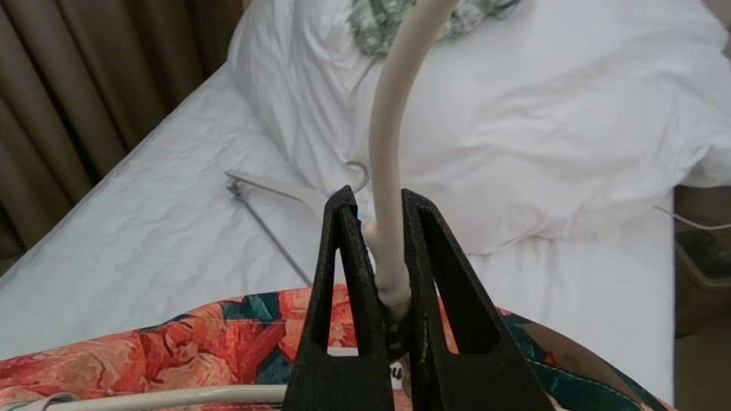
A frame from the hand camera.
[INFO] the spot at pixel column 465, row 78 camera depth: 872 millimetres
[INFO] which nearer the spot at pixel column 648, row 300 vs the spot at pixel column 172, row 21: the spot at pixel column 648, row 300
[INFO] Euclidean the spot at pixel column 19, row 69–the spot at pixel column 500, row 93: 1315 millimetres
[INFO] distant one of the spot at pixel column 19, row 334, the spot at pixel column 19, row 69: the spot at pixel column 19, row 69
[INFO] camera proximity the spot at pixel column 500, row 93 vs the spot at pixel column 10, row 99: the spot at pixel column 500, row 93
[INFO] estimated 3D distance, the spot at pixel column 465, row 78 to the spot at pixel column 648, row 300: 535 millimetres
